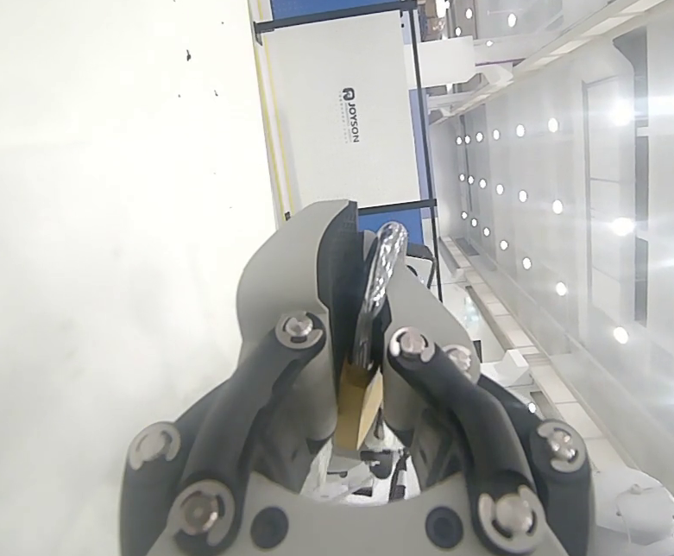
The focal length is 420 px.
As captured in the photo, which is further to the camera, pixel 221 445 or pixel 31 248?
pixel 31 248

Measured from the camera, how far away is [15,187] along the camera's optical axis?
21.1 cm

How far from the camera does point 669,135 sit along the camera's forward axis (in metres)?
3.91

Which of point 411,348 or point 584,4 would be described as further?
point 584,4

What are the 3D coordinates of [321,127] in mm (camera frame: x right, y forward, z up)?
(-112, 2874, 1070)

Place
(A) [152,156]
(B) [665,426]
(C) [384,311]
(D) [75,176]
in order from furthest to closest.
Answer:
1. (B) [665,426]
2. (A) [152,156]
3. (D) [75,176]
4. (C) [384,311]

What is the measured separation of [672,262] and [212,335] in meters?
5.29

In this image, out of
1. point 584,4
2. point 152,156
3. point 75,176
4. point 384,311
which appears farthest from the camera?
point 584,4

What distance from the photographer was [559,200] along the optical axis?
563.9cm

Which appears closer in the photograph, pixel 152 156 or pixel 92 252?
pixel 92 252

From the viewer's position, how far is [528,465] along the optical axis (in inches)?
2.81

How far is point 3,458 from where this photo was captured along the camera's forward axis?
20.0 centimetres

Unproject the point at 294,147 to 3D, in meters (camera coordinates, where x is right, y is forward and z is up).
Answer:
(-0.307, 2.953, 0.947)

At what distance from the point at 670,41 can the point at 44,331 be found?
18.100ft

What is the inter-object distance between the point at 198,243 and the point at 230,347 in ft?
0.44

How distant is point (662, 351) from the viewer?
4.47 meters

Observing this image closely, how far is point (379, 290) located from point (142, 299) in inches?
10.27

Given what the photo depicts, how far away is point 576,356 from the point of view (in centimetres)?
581.0

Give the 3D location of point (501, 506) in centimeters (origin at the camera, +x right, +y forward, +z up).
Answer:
(2.5, 6.2, -3.4)

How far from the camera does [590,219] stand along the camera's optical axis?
16.919 ft

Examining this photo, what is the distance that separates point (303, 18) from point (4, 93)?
9.587 feet

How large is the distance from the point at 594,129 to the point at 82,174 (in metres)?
5.95

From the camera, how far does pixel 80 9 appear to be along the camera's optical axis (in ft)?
0.85
